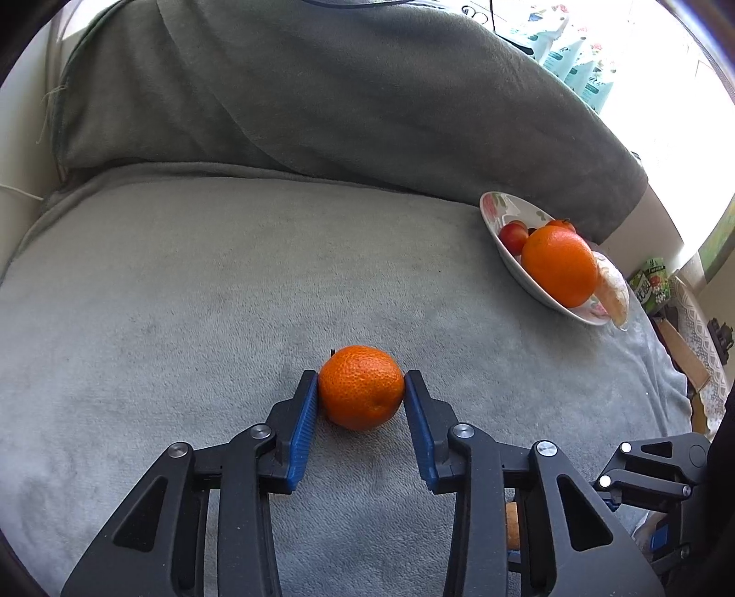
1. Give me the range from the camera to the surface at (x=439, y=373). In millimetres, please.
Estimated at 147 millimetres.
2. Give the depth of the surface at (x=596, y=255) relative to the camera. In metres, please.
Looks like 0.192 metres.
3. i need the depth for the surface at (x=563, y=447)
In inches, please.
It's about 5.1 inches away.
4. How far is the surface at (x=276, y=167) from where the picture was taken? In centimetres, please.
It's roughly 22.9 centimetres from the lens.
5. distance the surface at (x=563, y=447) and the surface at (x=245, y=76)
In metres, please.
Best guess: 0.342 metres.
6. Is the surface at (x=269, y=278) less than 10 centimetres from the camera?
No.
